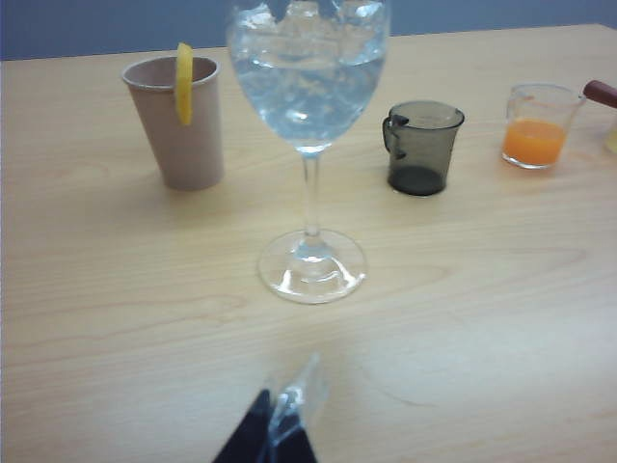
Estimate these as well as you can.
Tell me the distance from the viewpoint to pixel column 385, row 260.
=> 30.3 centimeters
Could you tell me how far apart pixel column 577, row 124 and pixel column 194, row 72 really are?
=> 40.0 centimeters
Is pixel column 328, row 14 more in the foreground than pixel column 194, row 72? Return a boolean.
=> true
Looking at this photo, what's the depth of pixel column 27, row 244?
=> 32.1 centimeters
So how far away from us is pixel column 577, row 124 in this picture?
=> 47.5 centimeters
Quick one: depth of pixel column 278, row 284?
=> 28.5 centimeters
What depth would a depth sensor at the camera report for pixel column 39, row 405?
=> 22.0 centimeters
